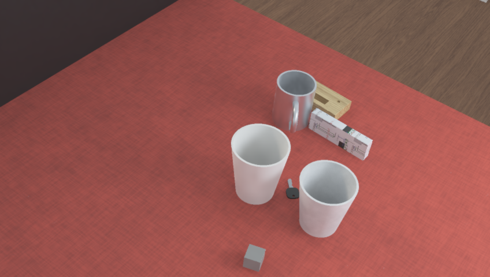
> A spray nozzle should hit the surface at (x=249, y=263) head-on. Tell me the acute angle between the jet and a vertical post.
90°
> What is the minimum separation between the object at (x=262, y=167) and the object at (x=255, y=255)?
8.4 centimetres
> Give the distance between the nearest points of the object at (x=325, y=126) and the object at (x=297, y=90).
0.4 centimetres
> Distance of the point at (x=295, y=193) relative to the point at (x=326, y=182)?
6.6 centimetres
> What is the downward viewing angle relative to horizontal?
46°
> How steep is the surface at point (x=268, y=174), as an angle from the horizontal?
83°
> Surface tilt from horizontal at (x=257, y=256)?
0°
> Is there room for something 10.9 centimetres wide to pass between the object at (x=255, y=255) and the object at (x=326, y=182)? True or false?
false
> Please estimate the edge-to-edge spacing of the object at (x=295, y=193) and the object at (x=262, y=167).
1.8 centimetres
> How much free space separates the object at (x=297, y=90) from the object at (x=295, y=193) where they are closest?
8.1 centimetres
